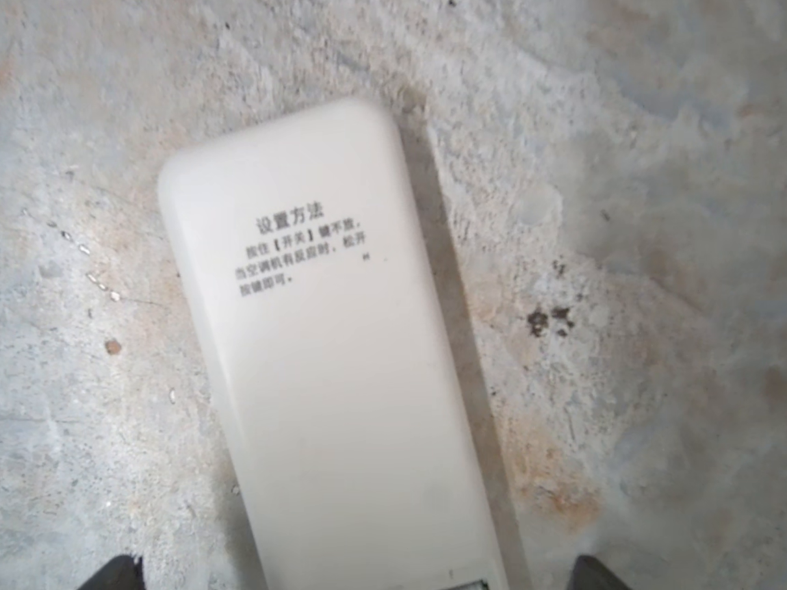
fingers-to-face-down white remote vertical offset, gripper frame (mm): up: 32
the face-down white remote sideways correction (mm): left: 4
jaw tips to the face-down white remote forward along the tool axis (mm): 23
